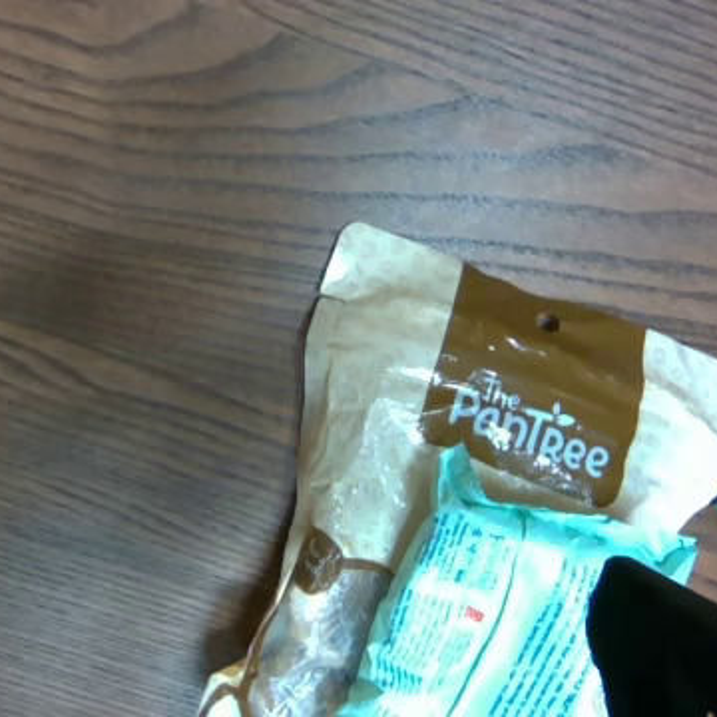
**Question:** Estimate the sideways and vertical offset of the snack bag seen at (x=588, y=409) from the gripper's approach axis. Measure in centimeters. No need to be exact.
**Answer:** Shift 11 cm right and 3 cm down.

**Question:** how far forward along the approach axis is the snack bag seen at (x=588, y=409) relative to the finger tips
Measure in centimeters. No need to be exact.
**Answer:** Approx. 11 cm.

